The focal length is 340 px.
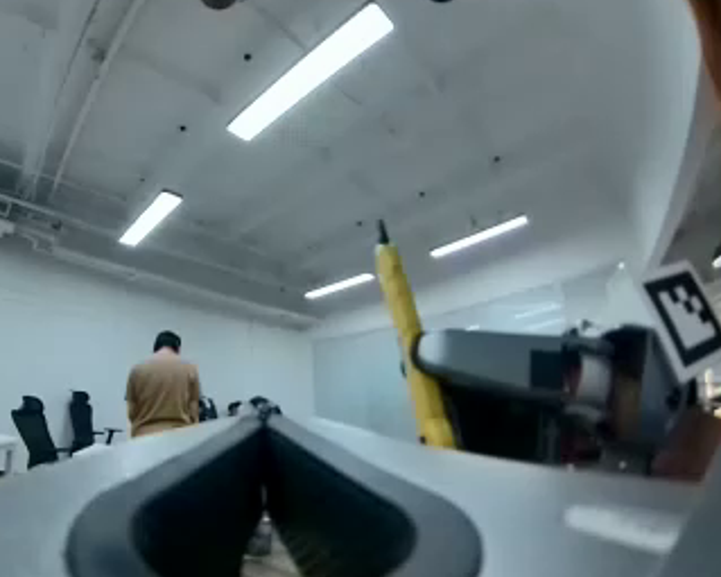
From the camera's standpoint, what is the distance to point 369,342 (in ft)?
17.77

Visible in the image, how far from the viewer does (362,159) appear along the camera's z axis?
11.198 ft

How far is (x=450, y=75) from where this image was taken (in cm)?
261.3

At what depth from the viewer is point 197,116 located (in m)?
2.39

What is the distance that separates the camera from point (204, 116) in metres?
2.41

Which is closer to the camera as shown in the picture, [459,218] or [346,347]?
[459,218]

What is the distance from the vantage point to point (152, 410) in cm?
143.6

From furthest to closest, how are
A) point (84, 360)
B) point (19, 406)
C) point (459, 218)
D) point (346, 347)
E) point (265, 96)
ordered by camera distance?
point (346, 347), point (459, 218), point (84, 360), point (19, 406), point (265, 96)

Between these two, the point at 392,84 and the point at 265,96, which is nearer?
the point at 265,96

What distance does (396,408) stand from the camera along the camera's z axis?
16.393 ft

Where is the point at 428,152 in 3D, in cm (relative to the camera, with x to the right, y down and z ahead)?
(75.5, -138.5, 352.5)

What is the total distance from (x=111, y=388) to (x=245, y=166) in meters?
2.90

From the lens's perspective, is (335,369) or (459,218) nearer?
(459,218)

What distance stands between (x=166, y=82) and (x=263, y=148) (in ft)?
3.72

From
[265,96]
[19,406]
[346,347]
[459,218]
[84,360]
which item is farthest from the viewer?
[346,347]

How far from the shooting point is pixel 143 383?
4.824 feet

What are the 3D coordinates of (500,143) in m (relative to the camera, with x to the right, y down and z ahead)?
(1.549, -1.470, 3.540)

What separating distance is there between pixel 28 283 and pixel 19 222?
0.71 meters

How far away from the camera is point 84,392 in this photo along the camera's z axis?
268.6 centimetres

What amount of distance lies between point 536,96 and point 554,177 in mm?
1498

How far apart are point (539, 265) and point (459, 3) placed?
11.056 feet

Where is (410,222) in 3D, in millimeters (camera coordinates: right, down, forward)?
(643, -816, 4416)

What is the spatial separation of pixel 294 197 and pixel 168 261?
1.78 metres
